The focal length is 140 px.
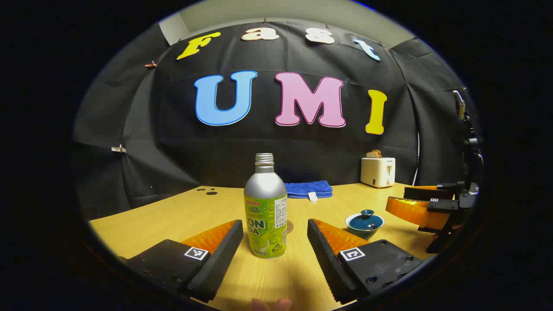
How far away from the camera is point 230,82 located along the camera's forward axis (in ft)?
1.691

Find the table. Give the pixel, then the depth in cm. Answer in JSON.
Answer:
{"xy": [172, 216], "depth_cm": 28.2}

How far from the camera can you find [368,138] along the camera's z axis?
0.646 m

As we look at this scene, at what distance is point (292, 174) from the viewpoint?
0.640 m

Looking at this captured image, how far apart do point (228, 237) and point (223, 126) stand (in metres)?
0.542

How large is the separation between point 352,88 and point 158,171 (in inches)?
44.73

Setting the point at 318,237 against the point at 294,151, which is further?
the point at 294,151

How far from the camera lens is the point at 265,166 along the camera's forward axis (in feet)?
0.595

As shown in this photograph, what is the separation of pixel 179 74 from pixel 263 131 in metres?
0.623

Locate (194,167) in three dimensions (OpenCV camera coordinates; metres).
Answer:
(-0.392, 0.053, 0.583)

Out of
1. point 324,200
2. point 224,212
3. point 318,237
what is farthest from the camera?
point 324,200

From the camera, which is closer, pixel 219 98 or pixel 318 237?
pixel 318 237

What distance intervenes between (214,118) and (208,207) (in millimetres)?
407

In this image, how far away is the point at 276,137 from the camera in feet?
1.920

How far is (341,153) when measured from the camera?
2.130 ft

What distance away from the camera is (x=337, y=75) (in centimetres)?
55.6

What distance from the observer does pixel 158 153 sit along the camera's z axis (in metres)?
0.517

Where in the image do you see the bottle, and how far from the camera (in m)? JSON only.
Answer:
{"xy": [265, 207], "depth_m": 0.161}

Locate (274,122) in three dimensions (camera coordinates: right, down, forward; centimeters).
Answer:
(-0.5, -16.7, 56.6)
